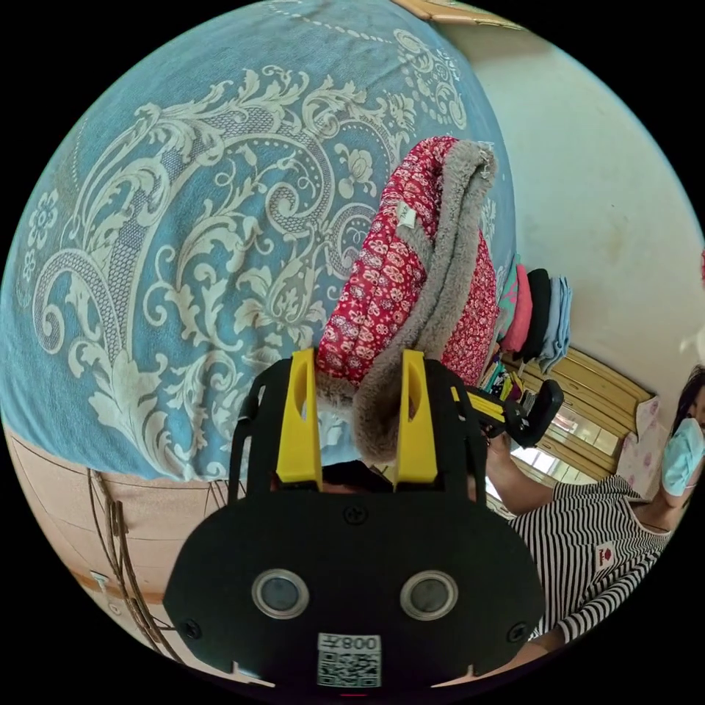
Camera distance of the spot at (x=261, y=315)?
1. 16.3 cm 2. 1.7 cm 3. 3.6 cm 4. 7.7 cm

1.

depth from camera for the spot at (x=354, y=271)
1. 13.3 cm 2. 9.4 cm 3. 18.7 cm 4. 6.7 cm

3.

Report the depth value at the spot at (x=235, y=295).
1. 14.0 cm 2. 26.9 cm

1.

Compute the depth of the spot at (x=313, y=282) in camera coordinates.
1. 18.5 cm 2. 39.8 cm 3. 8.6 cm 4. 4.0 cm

1.

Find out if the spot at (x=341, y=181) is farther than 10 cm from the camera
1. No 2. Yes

2.

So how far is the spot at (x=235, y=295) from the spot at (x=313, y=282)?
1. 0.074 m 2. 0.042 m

1.

